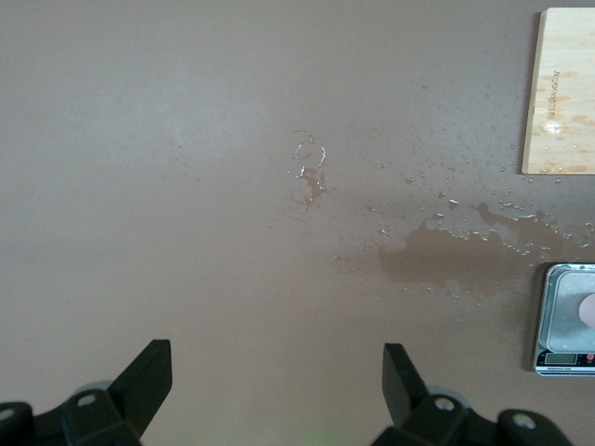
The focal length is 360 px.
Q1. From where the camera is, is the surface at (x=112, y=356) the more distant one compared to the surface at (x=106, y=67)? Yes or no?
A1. Yes

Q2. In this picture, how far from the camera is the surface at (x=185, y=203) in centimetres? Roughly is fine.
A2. 58

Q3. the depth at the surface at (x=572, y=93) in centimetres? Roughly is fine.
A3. 54

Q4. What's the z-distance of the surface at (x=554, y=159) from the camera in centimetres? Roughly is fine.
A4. 56

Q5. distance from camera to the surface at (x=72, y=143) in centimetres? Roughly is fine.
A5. 56

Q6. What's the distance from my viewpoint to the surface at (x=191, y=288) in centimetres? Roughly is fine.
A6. 61

